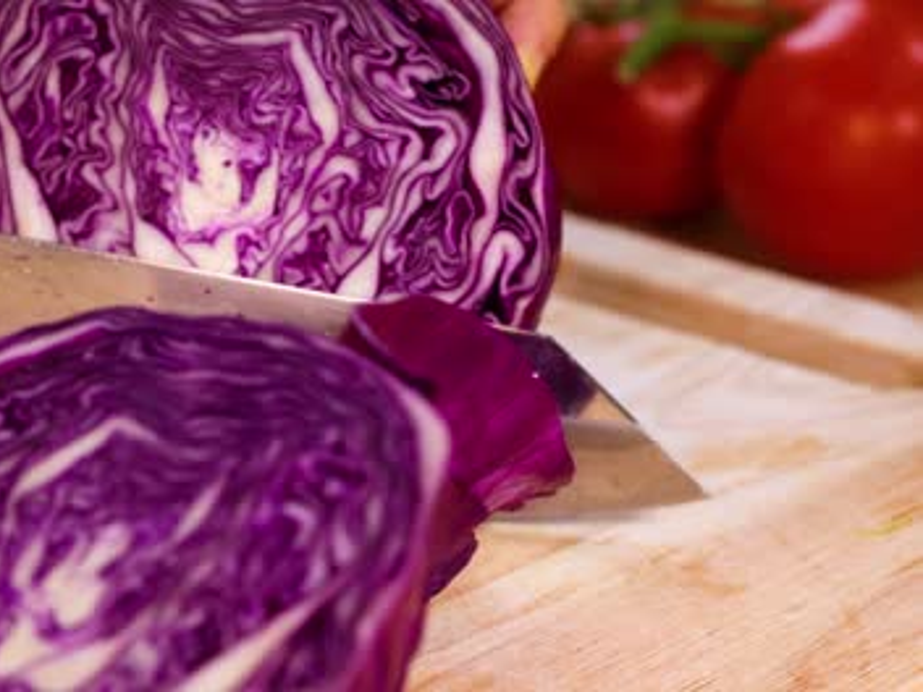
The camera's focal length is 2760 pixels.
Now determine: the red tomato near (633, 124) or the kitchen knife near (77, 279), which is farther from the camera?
The red tomato.
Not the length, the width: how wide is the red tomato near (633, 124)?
0.062 m.
